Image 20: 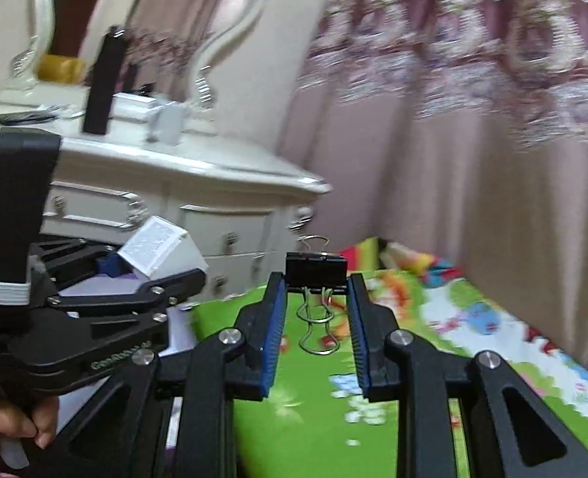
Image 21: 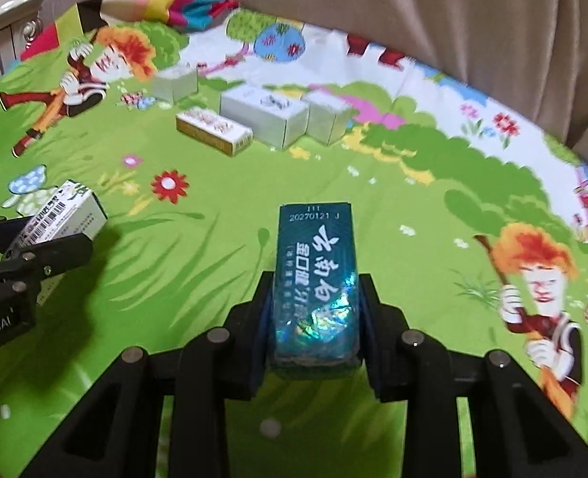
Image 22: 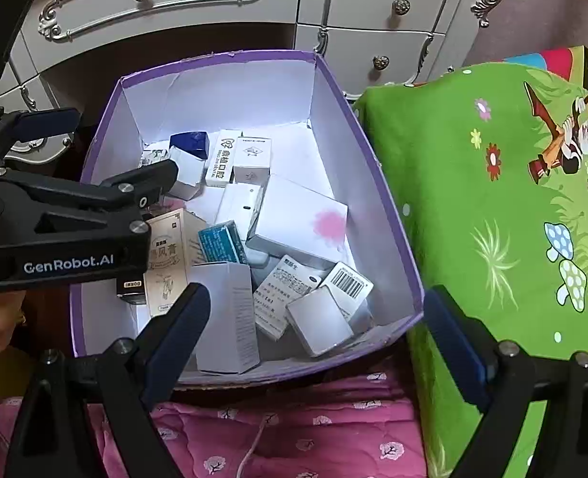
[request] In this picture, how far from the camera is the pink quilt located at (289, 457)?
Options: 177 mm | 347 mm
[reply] 177 mm
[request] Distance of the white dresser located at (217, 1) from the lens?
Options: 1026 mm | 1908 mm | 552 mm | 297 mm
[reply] 297 mm
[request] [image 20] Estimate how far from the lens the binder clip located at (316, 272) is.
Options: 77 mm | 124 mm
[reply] 124 mm
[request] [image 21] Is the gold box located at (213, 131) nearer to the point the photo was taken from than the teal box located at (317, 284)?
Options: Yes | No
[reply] No
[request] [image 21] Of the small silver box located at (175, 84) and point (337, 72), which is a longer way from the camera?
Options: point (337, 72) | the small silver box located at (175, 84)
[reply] point (337, 72)
